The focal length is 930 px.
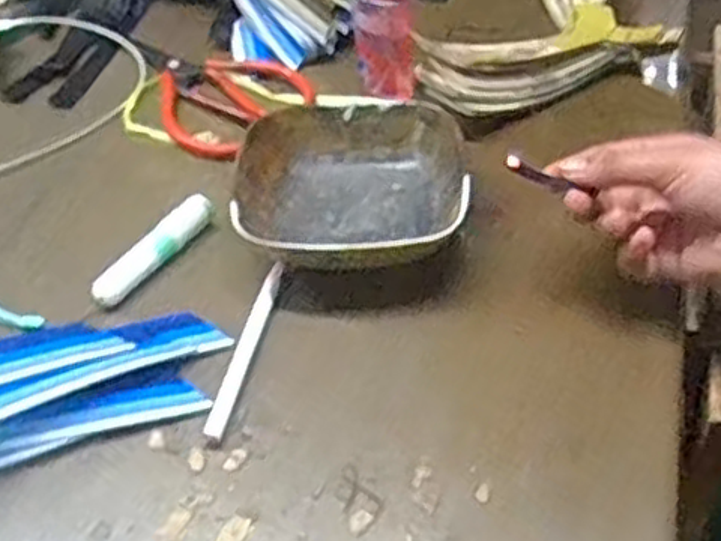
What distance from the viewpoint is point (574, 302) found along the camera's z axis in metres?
0.495

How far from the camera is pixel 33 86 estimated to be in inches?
26.41

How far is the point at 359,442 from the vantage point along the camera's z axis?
44.2 cm

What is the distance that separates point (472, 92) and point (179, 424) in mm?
292

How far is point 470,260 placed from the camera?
52.4 centimetres

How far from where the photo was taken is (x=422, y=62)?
1.985ft

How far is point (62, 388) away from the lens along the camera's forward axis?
0.456 m

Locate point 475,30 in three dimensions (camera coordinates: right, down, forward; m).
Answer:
(0.089, -0.185, 0.711)

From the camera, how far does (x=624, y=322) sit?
1.600 feet

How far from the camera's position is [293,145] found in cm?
56.9

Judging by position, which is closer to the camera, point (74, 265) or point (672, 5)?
point (74, 265)

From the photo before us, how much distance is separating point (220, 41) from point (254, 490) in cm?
40.2

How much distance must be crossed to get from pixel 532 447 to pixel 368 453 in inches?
3.00

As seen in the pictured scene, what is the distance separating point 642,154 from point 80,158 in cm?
36.2

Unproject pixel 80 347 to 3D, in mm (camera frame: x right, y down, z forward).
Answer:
(-139, 38, 469)

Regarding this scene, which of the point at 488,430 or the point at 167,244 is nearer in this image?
the point at 488,430

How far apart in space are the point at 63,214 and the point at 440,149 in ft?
0.767

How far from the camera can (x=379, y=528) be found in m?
0.408

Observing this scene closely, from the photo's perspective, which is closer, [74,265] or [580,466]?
[580,466]

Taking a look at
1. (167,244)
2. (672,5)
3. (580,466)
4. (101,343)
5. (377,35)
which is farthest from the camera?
(672,5)

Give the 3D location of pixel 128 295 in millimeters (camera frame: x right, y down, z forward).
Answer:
(-127, 13, 516)

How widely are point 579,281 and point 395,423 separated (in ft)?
0.431

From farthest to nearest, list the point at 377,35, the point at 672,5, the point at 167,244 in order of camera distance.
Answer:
the point at 672,5
the point at 377,35
the point at 167,244
